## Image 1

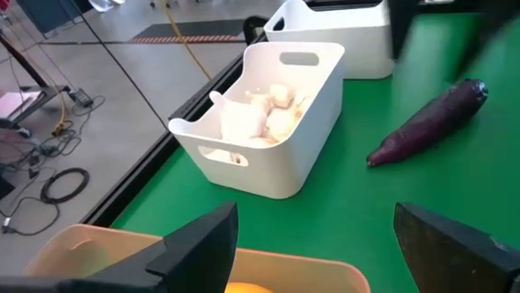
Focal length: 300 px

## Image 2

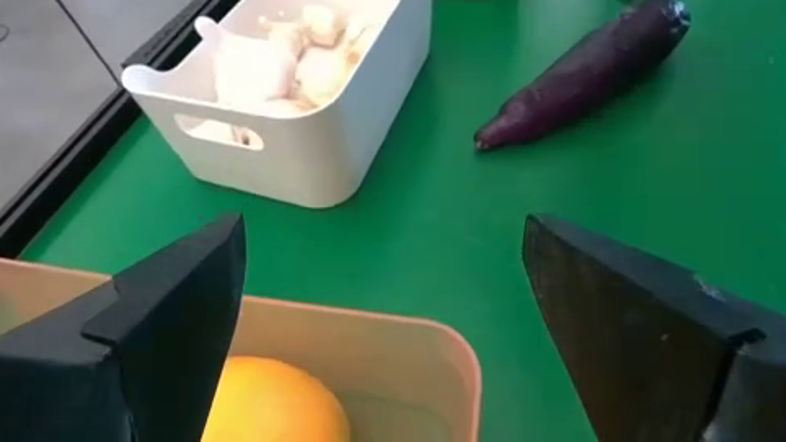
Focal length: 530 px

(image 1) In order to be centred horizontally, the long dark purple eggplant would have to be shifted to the left.
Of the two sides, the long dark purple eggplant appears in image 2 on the right.
